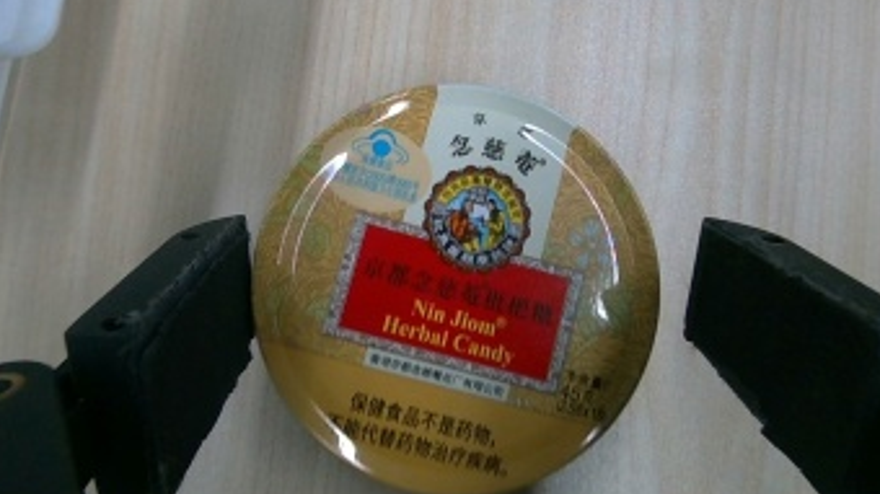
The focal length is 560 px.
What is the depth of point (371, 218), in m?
0.096
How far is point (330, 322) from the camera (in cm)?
9.4
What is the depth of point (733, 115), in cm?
12.8
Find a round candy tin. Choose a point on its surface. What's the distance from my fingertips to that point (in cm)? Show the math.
Where the fingertips would meet: at (470, 249), depth ~ 11.4 cm
Round candy tin: at (456, 265), depth ~ 9.6 cm
Ahead = object depth - fingertip depth = 9.6 - 11.4 = -1.8 cm
Right of the fingertips ~ -0.4 cm
Down from the fingertips ~ 0.2 cm
Total distance = sqrt(ahead**2 + right**2 + down**2) = sqrt((-1.8)**2 + (-0.4)**2 + 0.2**2) = 1.9 cm
